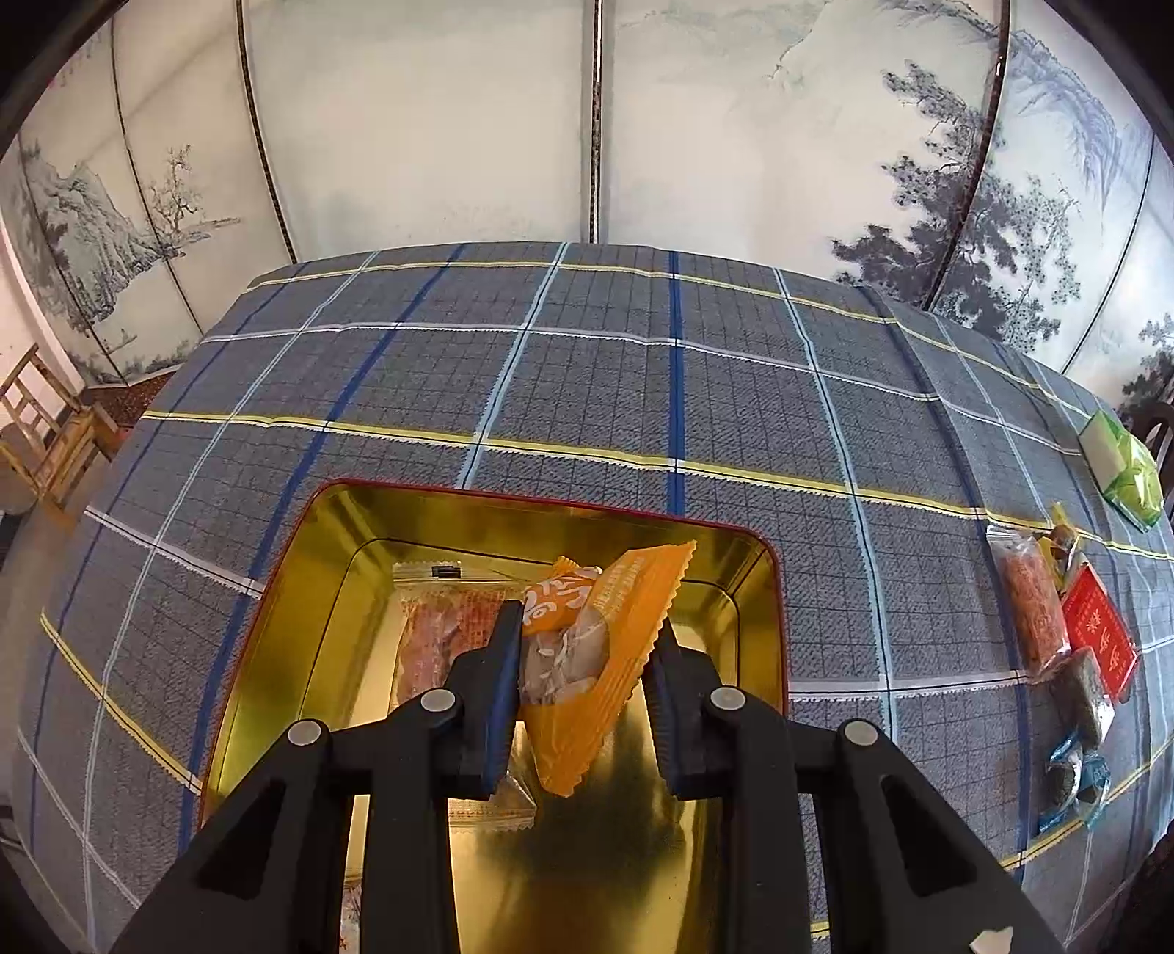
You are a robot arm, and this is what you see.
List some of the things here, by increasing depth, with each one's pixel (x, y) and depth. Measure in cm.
1. gold metal tray: [619, 864]; 12.4 cm
2. clear plastic snack packet: [447, 610]; 15.9 cm

